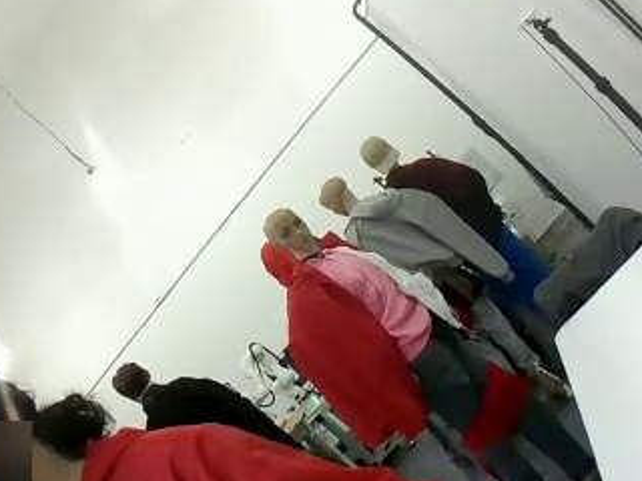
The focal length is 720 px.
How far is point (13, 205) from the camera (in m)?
5.829
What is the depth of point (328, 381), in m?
2.469
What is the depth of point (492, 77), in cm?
328.4
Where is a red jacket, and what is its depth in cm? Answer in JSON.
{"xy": [344, 351], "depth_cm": 240.7}
